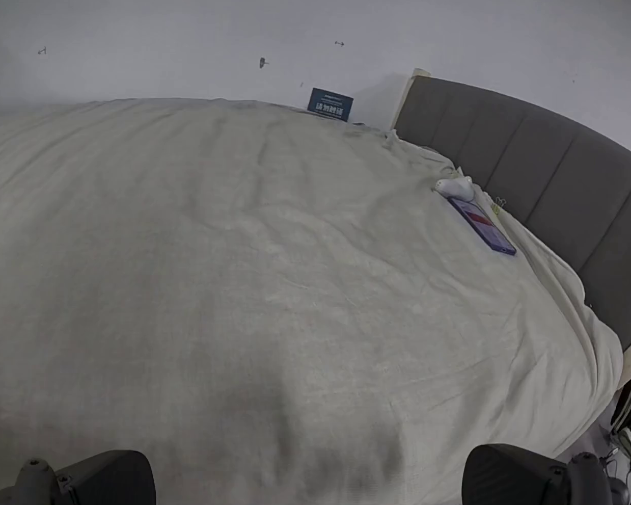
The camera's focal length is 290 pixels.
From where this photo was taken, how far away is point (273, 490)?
10.7 cm
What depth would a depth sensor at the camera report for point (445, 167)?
72.7 cm
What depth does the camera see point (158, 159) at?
36.2 cm
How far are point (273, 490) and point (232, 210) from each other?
25.5 cm
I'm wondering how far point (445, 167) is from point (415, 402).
71.2 cm
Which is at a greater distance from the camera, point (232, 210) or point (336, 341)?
point (232, 210)
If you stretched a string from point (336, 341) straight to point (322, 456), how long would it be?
8.2 cm
